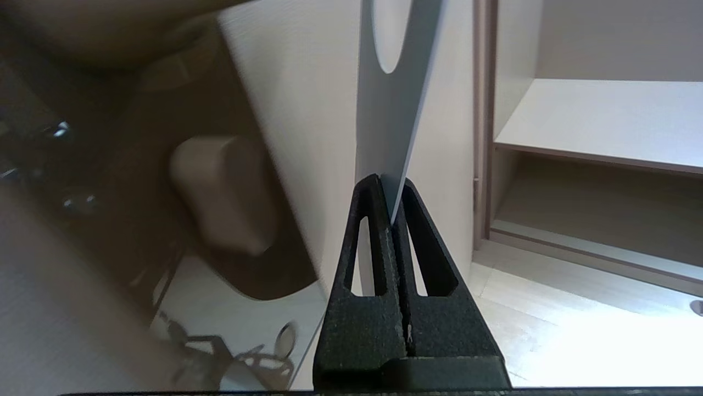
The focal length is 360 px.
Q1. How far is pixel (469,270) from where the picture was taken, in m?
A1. Approximately 1.083 m

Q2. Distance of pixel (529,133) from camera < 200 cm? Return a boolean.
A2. True

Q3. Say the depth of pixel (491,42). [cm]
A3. Approximately 82.9 cm

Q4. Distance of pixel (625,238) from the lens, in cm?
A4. Approximately 103.7 cm

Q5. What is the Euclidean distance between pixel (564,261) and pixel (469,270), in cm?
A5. Approximately 29.4 cm

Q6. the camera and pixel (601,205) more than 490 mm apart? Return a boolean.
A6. True

